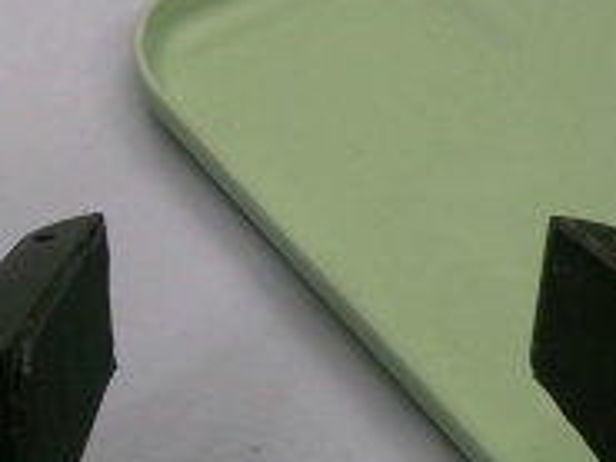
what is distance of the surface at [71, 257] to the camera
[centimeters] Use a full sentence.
The surface at [71, 257] appears at a camera distance of 8.9 centimeters.
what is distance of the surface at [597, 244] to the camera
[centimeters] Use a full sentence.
The surface at [597, 244] appears at a camera distance of 9.5 centimeters.
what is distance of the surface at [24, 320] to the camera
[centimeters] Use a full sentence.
The surface at [24, 320] appears at a camera distance of 7.3 centimeters.
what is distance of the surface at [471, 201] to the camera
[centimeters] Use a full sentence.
The surface at [471, 201] appears at a camera distance of 20.0 centimeters.
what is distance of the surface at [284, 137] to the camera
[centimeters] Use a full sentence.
The surface at [284, 137] appears at a camera distance of 19.8 centimeters.
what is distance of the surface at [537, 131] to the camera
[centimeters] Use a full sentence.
The surface at [537, 131] appears at a camera distance of 22.3 centimeters.
